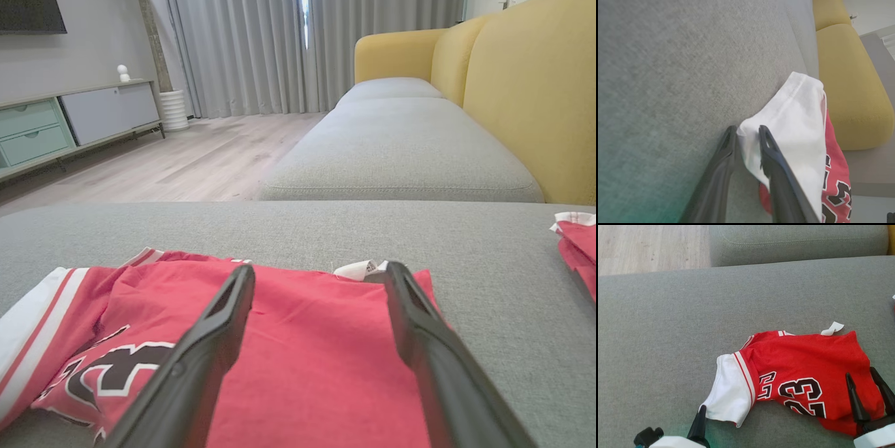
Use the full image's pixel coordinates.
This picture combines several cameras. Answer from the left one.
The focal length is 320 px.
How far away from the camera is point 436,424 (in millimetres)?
62

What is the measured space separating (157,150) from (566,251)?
2.813m

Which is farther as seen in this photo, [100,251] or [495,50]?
[495,50]

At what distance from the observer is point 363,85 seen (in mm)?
2215

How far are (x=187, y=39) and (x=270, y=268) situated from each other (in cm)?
417.7

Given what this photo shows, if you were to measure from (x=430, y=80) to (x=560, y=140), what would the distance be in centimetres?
207.4

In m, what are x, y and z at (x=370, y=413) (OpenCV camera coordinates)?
(0.036, 0.095, 0.152)

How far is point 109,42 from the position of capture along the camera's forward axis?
9.412ft

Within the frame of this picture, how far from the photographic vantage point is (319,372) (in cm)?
17.3

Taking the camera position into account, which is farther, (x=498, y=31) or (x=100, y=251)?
(x=498, y=31)

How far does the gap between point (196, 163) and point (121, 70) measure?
140.1 cm

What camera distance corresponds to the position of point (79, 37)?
260.4cm

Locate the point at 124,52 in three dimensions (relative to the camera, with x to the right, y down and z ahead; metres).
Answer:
(-1.561, -1.532, 3.042)

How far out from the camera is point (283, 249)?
1.055 feet

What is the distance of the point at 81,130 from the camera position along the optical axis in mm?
2242

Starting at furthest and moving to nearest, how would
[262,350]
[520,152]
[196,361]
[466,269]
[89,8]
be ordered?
[89,8] > [520,152] > [466,269] > [262,350] > [196,361]

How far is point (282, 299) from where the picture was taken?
0.216 metres
